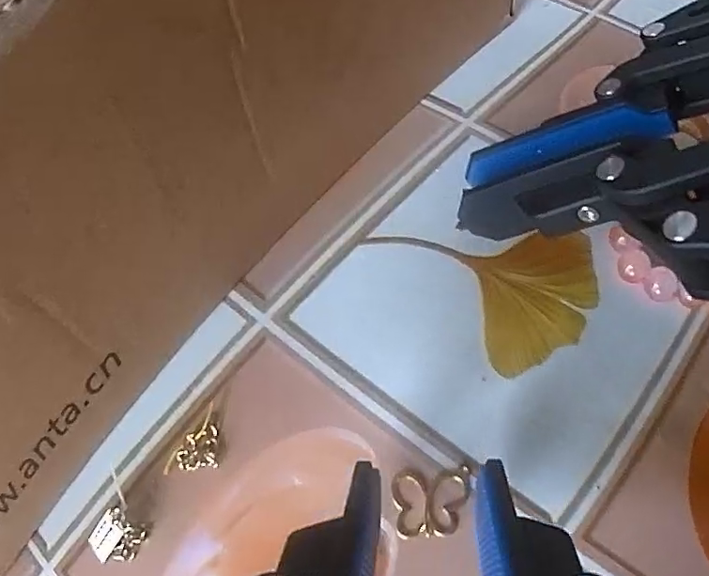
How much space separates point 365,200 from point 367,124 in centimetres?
2.7

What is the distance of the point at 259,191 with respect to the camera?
6.42 inches

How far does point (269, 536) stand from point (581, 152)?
0.124 meters

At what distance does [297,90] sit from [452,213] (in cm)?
6.3

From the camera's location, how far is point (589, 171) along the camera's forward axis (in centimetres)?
12.7

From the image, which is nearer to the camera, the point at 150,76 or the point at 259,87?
the point at 150,76

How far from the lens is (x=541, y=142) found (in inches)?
5.68

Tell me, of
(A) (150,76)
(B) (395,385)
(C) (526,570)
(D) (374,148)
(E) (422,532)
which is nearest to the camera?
(C) (526,570)

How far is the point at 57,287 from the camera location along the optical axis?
11.8 cm

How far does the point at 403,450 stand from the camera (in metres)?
0.144

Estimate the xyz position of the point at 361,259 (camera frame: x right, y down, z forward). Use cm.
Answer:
(0.2, -0.9, 17.6)

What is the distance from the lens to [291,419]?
15.3 centimetres

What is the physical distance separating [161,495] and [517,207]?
0.124 m

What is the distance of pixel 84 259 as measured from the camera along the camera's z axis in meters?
0.122

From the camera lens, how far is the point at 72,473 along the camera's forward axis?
150 millimetres

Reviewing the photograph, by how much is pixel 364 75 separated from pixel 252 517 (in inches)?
5.24

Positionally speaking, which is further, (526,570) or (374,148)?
(374,148)

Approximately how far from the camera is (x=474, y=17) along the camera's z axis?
0.205m

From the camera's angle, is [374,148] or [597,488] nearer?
[597,488]

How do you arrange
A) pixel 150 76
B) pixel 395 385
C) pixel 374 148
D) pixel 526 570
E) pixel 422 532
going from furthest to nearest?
1. pixel 374 148
2. pixel 395 385
3. pixel 422 532
4. pixel 150 76
5. pixel 526 570

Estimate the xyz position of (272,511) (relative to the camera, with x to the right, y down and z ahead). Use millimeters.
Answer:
(-22, 57, 141)

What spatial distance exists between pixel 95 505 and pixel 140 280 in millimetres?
67

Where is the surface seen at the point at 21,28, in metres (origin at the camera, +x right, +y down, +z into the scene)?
(-0.058, -0.045, 0.080)
